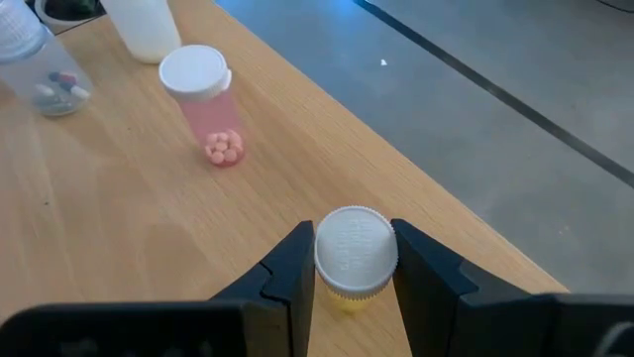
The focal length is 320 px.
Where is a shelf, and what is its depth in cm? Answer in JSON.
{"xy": [118, 207], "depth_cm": 16.7}
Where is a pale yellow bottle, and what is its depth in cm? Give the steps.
Pixel: (353, 260)
Edge pixels: (331, 211), (380, 291)
Size in the image = √((380 - 331)² + (291 - 211)²) = 94 px
Physical size ≈ 2.7 cm
Depth = focal length · physical size / size in the image = 320 · 2.7 / 94 = 9.2 cm
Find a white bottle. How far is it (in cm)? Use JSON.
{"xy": [144, 24], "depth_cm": 18.6}
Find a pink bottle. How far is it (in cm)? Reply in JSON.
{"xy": [211, 104], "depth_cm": 13.2}
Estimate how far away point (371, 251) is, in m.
0.092
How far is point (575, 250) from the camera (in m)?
1.217
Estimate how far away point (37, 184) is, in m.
0.167
